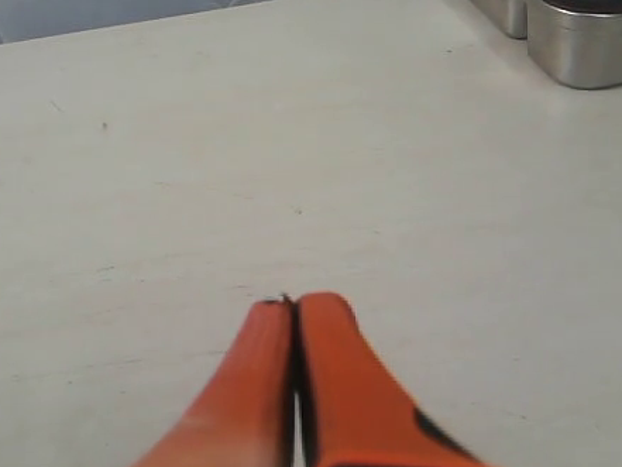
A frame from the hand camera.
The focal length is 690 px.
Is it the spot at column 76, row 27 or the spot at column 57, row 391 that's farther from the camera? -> The spot at column 76, row 27.
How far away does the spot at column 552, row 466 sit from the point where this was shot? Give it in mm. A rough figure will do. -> Around 294 mm.
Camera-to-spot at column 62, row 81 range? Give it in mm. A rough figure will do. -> Around 581 mm.
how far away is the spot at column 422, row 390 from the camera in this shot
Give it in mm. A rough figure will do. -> Around 324 mm.
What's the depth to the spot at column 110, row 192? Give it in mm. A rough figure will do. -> Around 455 mm.
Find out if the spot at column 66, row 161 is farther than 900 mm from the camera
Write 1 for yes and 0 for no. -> 0
